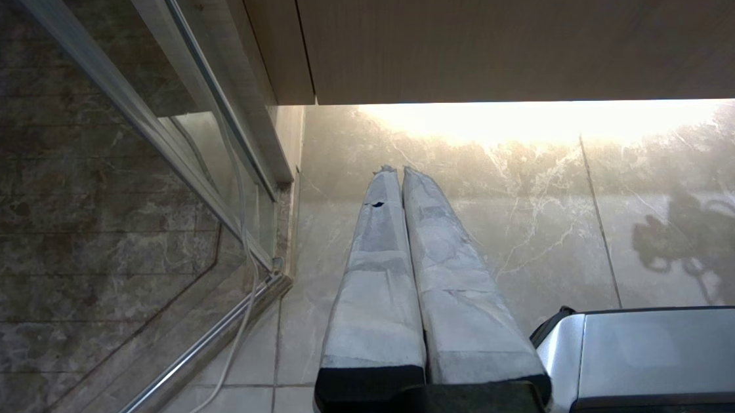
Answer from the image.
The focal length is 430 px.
The estimated depth of the surface at 100,181 from the camera is 31.4 in.
The estimated depth of the surface at 255,369 from the camera is 26.8 in.
The estimated depth of the surface at 675,277 from the camera is 29.1 in.
The estimated depth of the surface at 182,291 from the camera is 27.9 in.
The estimated depth of the surface at 90,103 from the camera is 34.2 in.
The estimated depth of the surface at 577,329 from the camera is 18.7 in.
The distance between the lens and the surface at 415,28 is 20.3 in.
